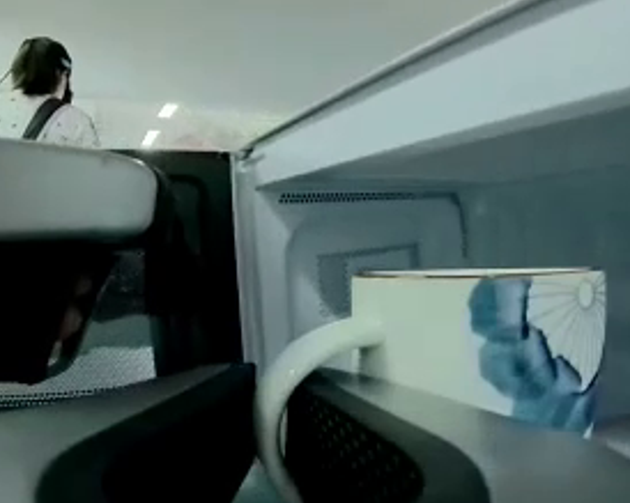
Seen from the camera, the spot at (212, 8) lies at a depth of 110.7 inches.
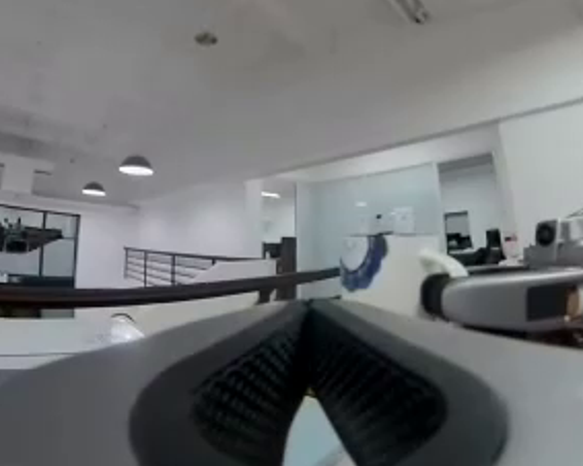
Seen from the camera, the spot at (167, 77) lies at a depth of 160.1 inches.
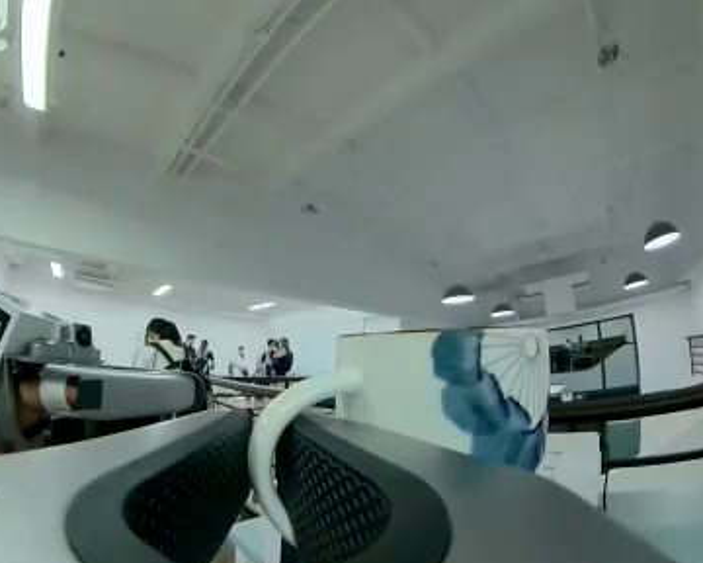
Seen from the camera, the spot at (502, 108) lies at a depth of 113.6 inches.
